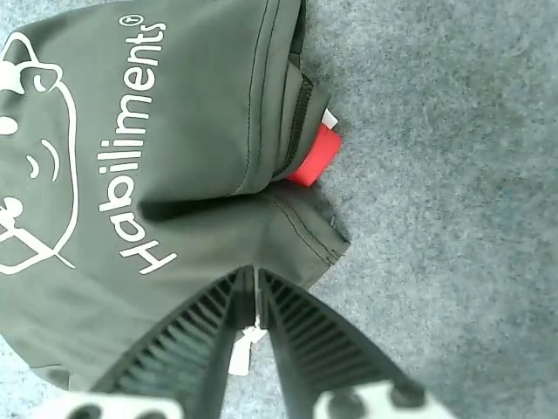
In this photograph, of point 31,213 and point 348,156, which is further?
point 348,156

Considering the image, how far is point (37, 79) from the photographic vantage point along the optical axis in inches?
7.82

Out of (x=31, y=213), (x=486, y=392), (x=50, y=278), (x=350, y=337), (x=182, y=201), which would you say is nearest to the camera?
(x=350, y=337)

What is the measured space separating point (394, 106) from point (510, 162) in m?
0.077

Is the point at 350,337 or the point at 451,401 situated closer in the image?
the point at 350,337

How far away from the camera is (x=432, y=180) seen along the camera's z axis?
245mm

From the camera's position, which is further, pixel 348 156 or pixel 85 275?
pixel 348 156

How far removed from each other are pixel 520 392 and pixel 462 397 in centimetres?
3.6

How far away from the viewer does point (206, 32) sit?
0.643ft

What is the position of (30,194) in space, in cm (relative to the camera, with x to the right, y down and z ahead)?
(-12.3, -0.8, 19.6)

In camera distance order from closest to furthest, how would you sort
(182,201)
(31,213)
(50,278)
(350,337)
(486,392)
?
(350,337) → (182,201) → (31,213) → (50,278) → (486,392)

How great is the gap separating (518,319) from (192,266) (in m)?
0.204

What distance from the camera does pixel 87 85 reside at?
183 millimetres

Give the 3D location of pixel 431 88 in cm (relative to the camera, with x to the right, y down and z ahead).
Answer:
(9.3, -7.4, 23.9)

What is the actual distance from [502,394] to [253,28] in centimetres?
26.9

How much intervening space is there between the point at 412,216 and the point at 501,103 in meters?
0.083

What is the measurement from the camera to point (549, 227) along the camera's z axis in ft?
0.783

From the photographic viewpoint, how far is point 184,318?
0.343 feet

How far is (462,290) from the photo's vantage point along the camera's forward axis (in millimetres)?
250

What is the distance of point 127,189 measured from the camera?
0.161 m

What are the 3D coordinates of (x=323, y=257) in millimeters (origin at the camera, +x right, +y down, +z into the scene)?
(29, 29, 244)

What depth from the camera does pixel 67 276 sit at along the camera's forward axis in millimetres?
217

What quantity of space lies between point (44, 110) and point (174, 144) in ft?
0.241
